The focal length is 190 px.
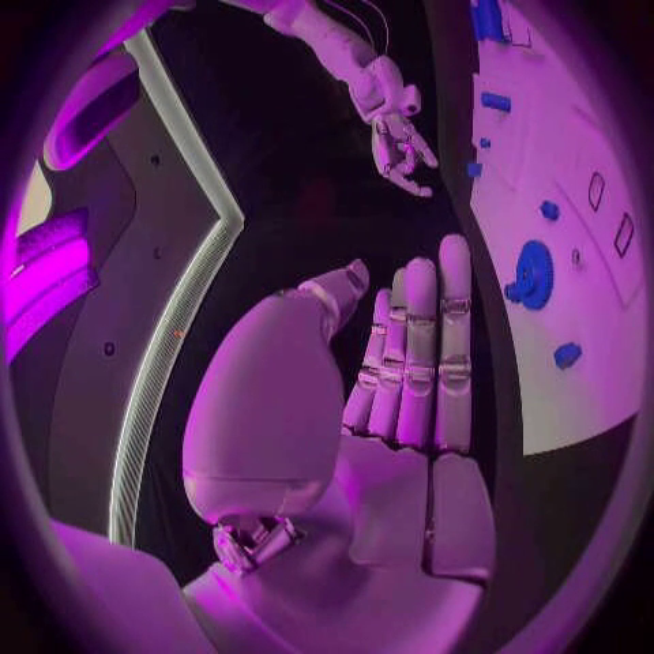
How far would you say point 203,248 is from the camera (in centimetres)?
97.4

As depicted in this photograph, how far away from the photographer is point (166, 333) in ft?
2.676

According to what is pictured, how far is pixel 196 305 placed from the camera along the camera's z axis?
956 mm

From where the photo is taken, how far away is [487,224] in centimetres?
23.2

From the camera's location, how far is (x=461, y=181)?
325mm
